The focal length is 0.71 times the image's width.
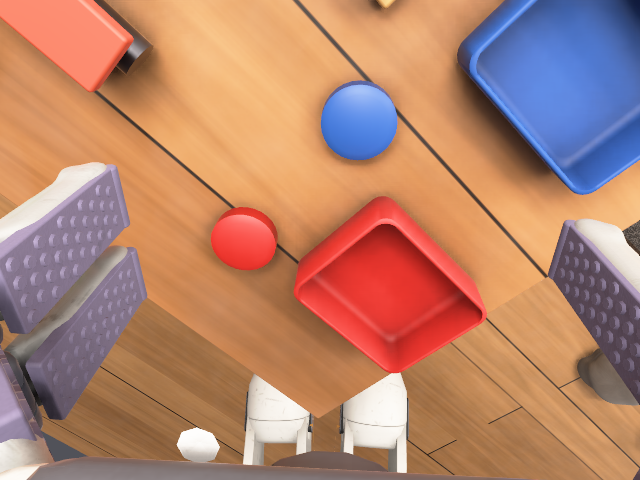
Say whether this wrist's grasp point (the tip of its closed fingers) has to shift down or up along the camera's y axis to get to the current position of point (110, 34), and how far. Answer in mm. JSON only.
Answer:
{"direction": "up", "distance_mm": 95}

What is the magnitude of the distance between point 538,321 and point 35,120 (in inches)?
53.26

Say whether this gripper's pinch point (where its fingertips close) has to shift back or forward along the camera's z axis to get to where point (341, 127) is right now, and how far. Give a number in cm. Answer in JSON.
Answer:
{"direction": "forward", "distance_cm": 13.1}

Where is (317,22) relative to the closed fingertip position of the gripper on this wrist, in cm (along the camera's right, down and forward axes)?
(-0.7, -11.8, 11.6)

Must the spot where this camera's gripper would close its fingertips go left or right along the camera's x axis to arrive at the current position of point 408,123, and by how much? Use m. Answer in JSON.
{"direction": "right", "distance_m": 0.047}

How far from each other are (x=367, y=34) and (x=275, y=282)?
17.8 cm

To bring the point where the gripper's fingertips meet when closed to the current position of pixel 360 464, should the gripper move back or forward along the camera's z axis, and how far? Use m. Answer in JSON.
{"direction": "back", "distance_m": 0.107}

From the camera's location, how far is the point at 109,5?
23.9 cm

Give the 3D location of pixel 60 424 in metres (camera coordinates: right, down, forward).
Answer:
(-0.953, 0.678, 1.693)

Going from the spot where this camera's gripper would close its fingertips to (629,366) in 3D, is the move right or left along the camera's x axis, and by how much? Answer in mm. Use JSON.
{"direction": "right", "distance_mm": 59}

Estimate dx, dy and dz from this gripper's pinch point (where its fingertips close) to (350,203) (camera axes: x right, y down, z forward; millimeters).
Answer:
(14, -24, 171)

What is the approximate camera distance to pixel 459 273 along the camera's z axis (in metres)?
0.304

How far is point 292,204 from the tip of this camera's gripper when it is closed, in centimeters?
17.7

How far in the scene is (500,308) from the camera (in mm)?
1311

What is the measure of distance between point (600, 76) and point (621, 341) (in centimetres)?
21.0

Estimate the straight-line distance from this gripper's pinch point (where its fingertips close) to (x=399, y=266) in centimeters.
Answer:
19.7

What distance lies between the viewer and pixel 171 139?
0.287 meters

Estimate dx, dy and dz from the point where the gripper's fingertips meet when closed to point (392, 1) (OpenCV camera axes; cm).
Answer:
(3.0, -11.9, 9.6)

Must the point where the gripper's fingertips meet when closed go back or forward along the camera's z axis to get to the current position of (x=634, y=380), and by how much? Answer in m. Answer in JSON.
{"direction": "back", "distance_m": 0.038}

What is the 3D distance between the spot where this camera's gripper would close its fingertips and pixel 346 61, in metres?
0.161
